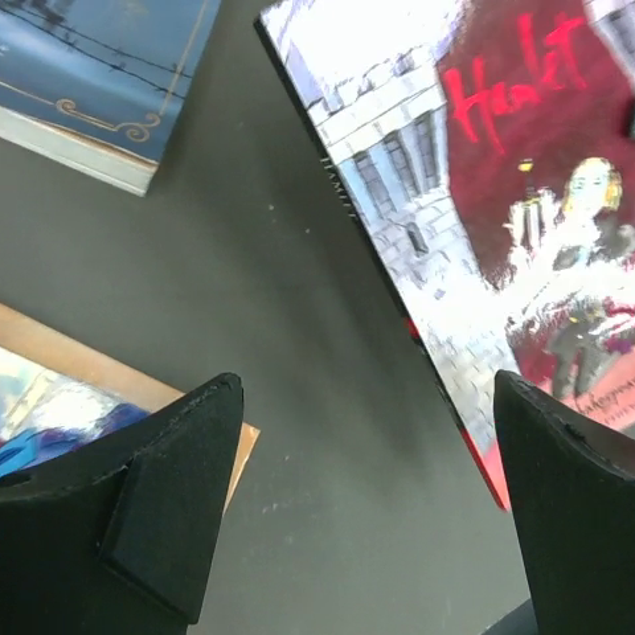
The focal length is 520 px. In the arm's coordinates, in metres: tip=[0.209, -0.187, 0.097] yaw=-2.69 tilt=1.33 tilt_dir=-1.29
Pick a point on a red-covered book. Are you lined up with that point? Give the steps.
Red-covered book: pixel (562, 252)
Where the gripper would land if lowered straight down: (253, 430)
Offset right in the picture ≈ 0.061 m
Offset up in the picture ≈ 0.050 m
Picture right, in the arm's axes = (cos(yaw), sin(yaw)) = (cos(-2.69), sin(-2.69)) = (-0.900, -0.436)
Picture up, in the arm's axes = (-sin(yaw), cos(yaw)) = (0.436, -0.900)
Move = offset right × picture right + offset up × picture up = 0.061 × (-0.900, -0.436) + 0.050 × (0.436, -0.900) = (-0.033, -0.072) m
New position = tip + move = (0.209, -0.187) + (-0.033, -0.072) = (0.176, -0.259) m
Distance to move = √((-0.033)² + (-0.072)²) = 0.079 m
Lined up (within 0.02 m)? 0.079 ≥ 0.02, so no
